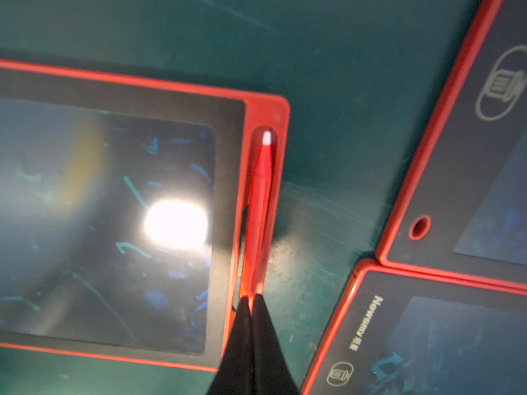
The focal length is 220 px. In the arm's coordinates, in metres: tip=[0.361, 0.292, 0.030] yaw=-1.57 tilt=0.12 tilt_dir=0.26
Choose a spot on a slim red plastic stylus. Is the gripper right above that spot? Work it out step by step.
Slim red plastic stylus: pixel (260, 205)
Going straight down, the gripper lands at: (257, 288)
Offset right in the picture ≈ 0.000 m
Offset up in the picture ≈ 0.045 m
Picture right, in the arm's axes = (cos(yaw), sin(yaw)) = (cos(-1.57), sin(-1.57)) = (0.001, -1.000)
Picture up, in the arm's axes = (-sin(yaw), cos(yaw)) = (1.000, 0.001)
Move = offset right × picture right + offset up × picture up = 0.000 × (0.001, -1.000) + 0.045 × (1.000, 0.001) = (0.045, 0.000) m
Target = tip + move = (0.361, 0.292) + (0.045, 0.000) = (0.406, 0.292) m
Length of the move = √(0.045² + 0.000²) = 0.045 m
Lined up (within 0.02 m)? 0.045 ≥ 0.02, so no
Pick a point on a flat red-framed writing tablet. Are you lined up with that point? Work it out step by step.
Flat red-framed writing tablet: pixel (33, 205)
Going straight down, the gripper lands at: (257, 288)
Offset right in the picture ≈ -0.100 m
Offset up in the picture ≈ 0.038 m
Picture right, in the arm's axes = (cos(yaw), sin(yaw)) = (cos(-1.57), sin(-1.57)) = (0.001, -1.000)
Picture up, in the arm's axes = (-sin(yaw), cos(yaw)) = (1.000, 0.001)
Move = offset right × picture right + offset up × picture up = -0.100 × (0.001, -1.000) + 0.038 × (1.000, 0.001) = (0.038, 0.100) m
Target = tip + move = (0.361, 0.292) + (0.038, 0.100) = (0.399, 0.392) m
Length of the move = √(0.038² + 0.100²) = 0.107 m
Lined up (within 0.02 m)? 0.107 ≥ 0.02, so no
